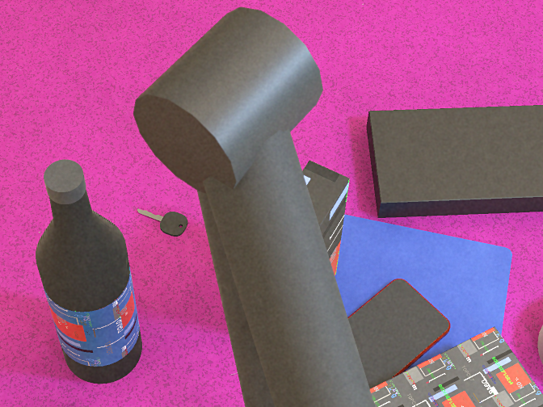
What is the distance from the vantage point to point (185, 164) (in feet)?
1.939

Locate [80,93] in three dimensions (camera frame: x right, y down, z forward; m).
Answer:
(-0.213, -0.123, 1.306)

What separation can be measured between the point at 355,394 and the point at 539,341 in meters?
0.594

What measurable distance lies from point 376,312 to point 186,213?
8.89 inches

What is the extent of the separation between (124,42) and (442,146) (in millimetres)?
387

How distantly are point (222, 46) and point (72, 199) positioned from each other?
34.9cm

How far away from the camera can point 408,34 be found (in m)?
1.363

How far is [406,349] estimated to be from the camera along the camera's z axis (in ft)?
3.724

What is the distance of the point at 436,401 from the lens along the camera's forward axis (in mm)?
1049

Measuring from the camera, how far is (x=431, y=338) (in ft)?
3.746

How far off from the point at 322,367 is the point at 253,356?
171 mm

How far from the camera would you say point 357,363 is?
602 millimetres

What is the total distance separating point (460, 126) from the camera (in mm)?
1254

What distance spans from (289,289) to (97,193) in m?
0.684

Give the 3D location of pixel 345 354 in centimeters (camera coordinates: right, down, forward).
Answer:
(3.7, 7.6, 59.4)

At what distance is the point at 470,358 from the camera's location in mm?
1073

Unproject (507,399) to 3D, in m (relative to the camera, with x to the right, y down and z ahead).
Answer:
(0.211, 0.176, 1.052)

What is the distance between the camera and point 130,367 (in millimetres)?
1120
